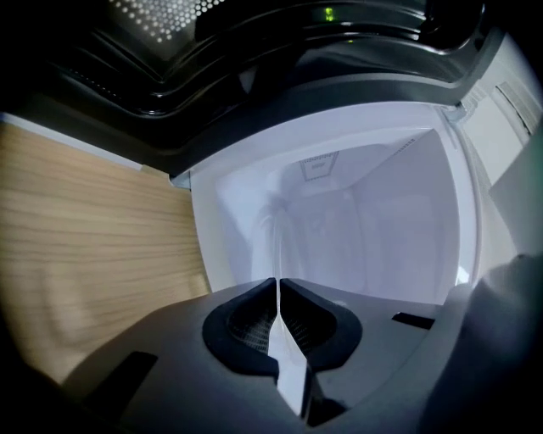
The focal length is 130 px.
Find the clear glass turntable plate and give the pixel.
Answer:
(274,234)

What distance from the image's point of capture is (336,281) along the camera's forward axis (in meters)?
0.315

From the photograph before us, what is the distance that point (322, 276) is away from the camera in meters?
0.322

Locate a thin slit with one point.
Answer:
(277, 283)
